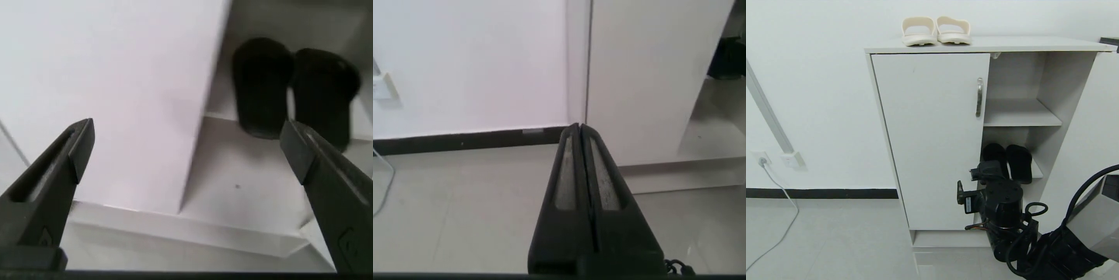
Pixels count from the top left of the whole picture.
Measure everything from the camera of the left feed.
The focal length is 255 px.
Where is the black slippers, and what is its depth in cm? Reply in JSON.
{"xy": [294, 85], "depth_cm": 30.8}
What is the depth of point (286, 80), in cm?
31.5
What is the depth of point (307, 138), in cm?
10.8
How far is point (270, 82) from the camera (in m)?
0.315
